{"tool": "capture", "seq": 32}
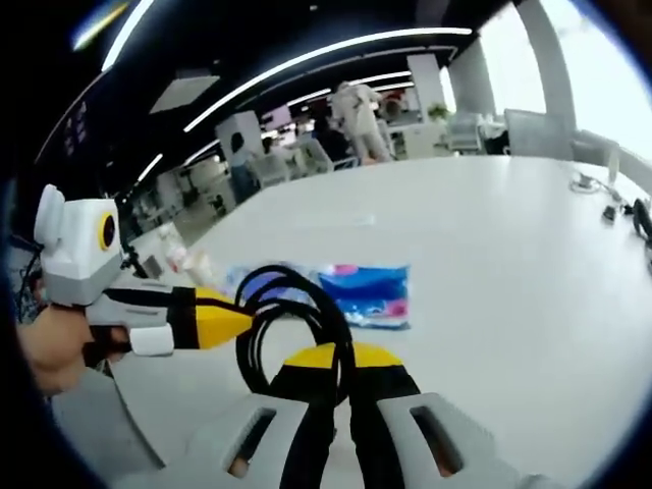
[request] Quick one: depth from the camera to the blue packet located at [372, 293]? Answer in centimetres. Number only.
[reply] 28
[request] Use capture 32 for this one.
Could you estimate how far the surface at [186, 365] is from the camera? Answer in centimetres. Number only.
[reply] 25
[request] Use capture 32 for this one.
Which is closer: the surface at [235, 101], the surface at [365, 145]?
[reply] surface at [365, 145]
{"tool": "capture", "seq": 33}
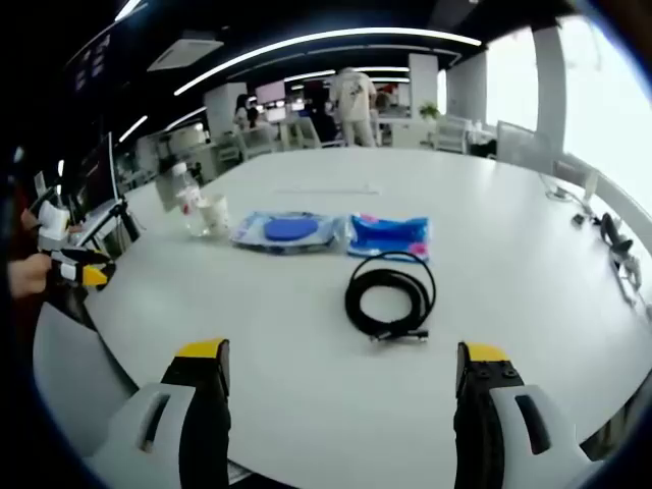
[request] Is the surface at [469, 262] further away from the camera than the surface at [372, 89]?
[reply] No.
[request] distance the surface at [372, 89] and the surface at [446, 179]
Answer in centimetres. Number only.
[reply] 230
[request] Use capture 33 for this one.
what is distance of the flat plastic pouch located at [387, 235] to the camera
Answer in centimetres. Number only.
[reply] 35
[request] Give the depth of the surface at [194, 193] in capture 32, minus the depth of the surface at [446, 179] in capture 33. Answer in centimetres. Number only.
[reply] 420
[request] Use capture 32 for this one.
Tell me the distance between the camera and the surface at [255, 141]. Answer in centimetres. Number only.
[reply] 504
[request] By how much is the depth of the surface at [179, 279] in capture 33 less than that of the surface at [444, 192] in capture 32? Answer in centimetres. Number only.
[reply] 21
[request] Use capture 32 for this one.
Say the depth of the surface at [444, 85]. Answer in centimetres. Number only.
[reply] 373
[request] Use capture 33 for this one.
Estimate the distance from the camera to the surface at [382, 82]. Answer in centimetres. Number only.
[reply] 425
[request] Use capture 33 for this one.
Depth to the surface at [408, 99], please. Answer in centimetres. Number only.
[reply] 441
